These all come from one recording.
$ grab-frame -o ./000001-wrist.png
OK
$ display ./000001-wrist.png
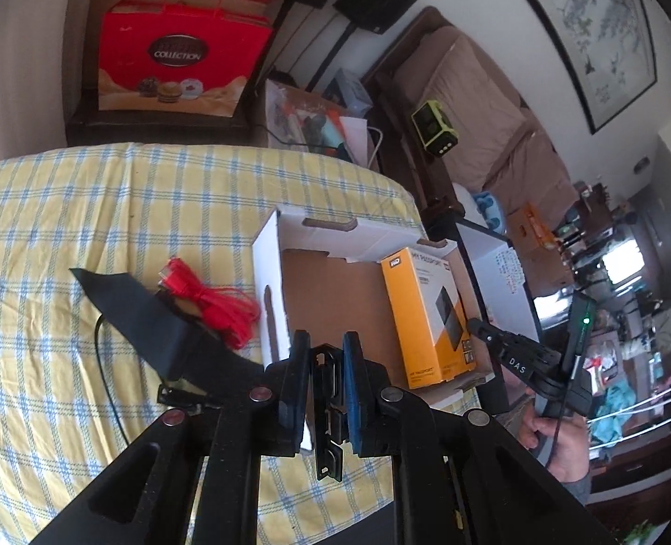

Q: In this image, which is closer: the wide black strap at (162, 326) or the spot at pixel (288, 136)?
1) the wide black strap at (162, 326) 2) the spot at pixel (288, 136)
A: 1)
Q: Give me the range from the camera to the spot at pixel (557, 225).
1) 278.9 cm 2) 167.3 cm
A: 2)
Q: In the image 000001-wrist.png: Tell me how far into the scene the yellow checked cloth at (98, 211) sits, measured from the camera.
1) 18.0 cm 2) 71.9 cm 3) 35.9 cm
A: 1)
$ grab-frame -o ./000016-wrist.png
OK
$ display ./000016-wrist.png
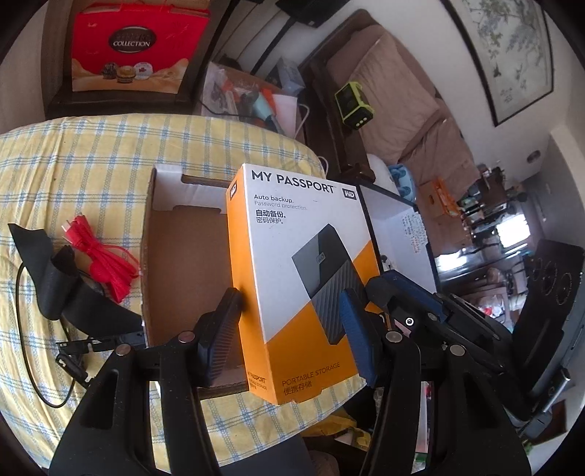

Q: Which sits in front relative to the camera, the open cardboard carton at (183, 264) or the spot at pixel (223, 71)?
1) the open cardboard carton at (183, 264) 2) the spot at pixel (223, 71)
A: 1)
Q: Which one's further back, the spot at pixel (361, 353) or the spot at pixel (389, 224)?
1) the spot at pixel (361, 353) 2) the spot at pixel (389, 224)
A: 2)
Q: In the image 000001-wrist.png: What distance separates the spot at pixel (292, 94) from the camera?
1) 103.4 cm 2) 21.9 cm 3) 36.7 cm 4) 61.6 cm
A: 4)
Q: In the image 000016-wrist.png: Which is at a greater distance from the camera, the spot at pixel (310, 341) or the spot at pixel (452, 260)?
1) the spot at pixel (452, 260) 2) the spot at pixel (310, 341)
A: 1)
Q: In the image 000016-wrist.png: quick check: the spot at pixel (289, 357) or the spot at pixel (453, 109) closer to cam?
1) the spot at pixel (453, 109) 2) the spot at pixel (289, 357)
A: 2)
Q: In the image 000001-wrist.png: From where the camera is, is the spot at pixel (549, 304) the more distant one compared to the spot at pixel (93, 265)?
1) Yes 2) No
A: 1)
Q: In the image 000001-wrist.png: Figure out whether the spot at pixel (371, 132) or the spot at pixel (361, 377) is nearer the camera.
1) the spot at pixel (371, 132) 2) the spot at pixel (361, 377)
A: 2)
